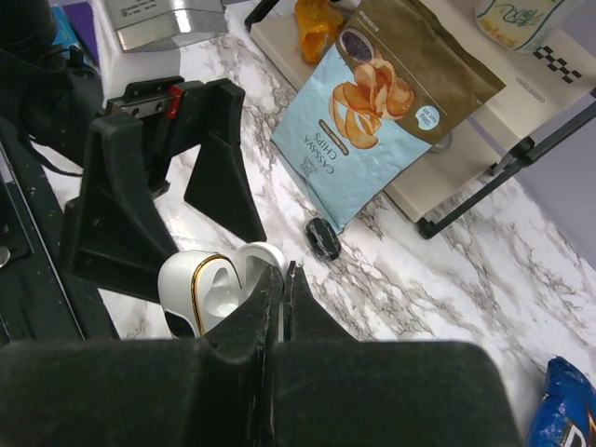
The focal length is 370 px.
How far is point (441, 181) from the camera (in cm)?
59.9
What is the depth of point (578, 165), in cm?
60.0
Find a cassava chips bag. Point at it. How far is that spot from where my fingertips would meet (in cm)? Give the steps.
Where the fingertips would meet: pixel (285, 273), depth ≈ 14.9 cm
Cassava chips bag: pixel (396, 83), depth ≈ 43.3 cm
Ahead = object depth - fingertip depth = 43.3 - 14.9 = 28.4 cm
Right of the fingertips ≈ 12.0 cm
Down from the fingertips ≈ -18.9 cm
Total distance = √(ahead² + right² + down²) = √(28.4² + 12.0² + (-18.9)²) = 36.2 cm
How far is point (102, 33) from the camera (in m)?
0.172
